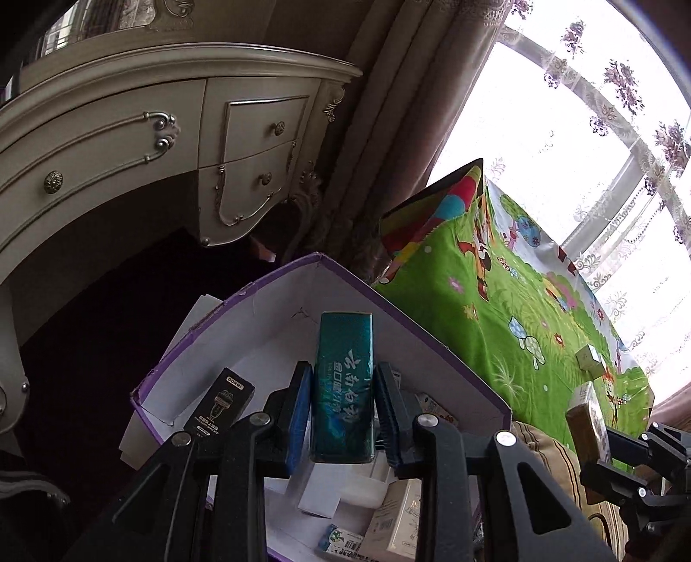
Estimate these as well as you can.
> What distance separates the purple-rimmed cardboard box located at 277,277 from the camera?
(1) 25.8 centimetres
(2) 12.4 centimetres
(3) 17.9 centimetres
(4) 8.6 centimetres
1
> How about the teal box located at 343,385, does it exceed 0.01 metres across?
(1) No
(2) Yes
2
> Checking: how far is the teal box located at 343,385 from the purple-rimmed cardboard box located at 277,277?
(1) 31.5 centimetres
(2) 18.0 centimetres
2
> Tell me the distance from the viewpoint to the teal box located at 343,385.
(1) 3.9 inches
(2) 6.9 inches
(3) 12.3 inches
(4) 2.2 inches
1
